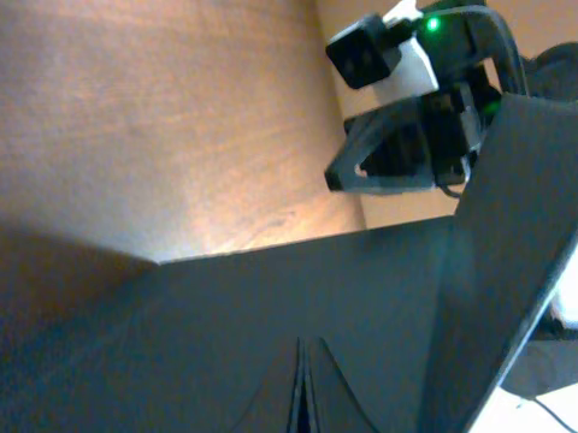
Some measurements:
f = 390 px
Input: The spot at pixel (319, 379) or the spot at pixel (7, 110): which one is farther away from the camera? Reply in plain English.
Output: Of the spot at pixel (319, 379) and the spot at pixel (7, 110), the more distant from the viewpoint is the spot at pixel (7, 110).
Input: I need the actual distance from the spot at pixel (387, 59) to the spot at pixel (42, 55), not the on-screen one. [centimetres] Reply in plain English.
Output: The vector from the spot at pixel (387, 59) to the spot at pixel (42, 55) has a length of 25.1 centimetres.
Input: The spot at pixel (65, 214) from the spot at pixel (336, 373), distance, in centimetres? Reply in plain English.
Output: The distance from the spot at pixel (65, 214) to the spot at pixel (336, 373) is 28.2 centimetres.
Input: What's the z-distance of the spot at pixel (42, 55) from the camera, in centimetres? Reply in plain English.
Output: The distance from the camera to the spot at pixel (42, 55) is 29.3 centimetres.
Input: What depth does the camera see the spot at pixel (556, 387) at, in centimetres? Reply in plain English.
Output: The spot at pixel (556, 387) appears at a camera distance of 33.3 centimetres.
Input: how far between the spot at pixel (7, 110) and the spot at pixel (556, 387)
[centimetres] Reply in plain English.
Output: The estimated distance from the spot at pixel (556, 387) to the spot at pixel (7, 110) is 48.5 centimetres.
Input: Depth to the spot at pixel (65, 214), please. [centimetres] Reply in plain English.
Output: As far as I can tell, the spot at pixel (65, 214) is 29.3 centimetres from the camera.
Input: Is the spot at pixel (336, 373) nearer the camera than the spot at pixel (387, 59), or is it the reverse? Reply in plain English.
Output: Depth-wise, of the spot at pixel (336, 373) and the spot at pixel (387, 59), the nearer is the spot at pixel (336, 373).
